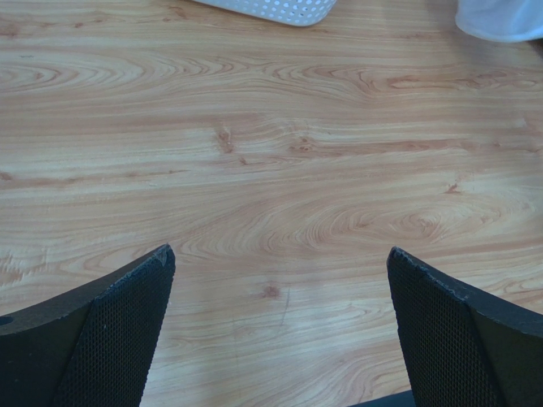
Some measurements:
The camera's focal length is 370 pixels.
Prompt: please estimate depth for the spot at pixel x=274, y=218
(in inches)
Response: Roughly 15.2in.

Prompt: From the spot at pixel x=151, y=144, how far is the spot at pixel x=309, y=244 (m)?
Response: Roughly 0.194m.

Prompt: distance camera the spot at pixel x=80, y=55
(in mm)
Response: Roughly 403mm.

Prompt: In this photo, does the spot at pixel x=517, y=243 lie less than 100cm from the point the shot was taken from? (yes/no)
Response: Yes.

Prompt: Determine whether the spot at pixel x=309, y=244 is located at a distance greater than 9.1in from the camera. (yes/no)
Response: Yes.

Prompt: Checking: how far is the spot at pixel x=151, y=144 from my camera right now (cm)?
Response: Roughly 38.5cm.

